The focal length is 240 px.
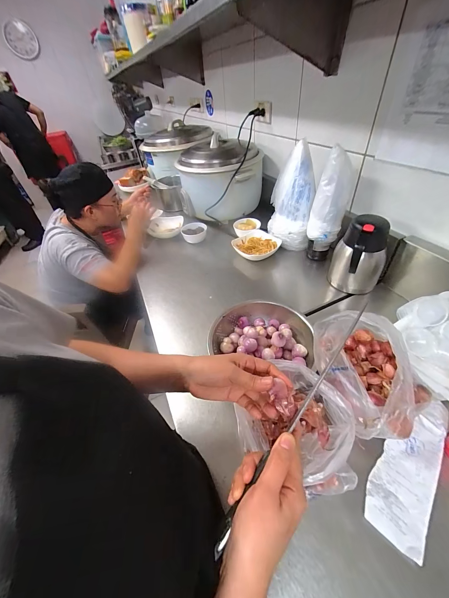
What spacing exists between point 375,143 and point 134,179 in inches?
52.86

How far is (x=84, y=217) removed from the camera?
88.0 cm

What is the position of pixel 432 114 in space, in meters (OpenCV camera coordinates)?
(0.453, -0.406, 0.497)

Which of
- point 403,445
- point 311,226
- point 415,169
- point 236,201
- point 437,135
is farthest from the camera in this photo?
point 236,201

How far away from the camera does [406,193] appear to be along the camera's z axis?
61.4 cm

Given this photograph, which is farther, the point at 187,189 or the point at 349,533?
the point at 187,189

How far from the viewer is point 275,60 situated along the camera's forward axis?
857mm

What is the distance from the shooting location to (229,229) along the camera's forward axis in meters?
1.030

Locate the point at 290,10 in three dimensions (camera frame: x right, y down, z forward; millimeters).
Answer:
(153, -678, 502)

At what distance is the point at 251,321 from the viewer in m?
0.622

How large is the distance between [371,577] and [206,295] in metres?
0.605

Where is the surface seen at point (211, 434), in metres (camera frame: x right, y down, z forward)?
(-0.027, 0.257, 0.483)

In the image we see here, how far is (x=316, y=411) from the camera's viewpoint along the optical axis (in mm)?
397

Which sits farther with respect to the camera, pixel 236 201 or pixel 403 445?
pixel 236 201

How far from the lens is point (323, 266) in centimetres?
81.5

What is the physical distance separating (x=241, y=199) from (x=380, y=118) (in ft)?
1.683

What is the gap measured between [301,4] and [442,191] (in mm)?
536

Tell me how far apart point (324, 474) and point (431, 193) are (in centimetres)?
65.4

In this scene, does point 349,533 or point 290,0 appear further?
point 290,0

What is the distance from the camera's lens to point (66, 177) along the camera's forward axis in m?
0.779

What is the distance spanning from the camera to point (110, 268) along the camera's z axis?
0.840 meters

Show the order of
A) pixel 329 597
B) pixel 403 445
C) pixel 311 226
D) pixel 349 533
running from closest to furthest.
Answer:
pixel 329 597 → pixel 349 533 → pixel 403 445 → pixel 311 226

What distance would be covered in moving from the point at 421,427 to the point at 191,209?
1.031 meters
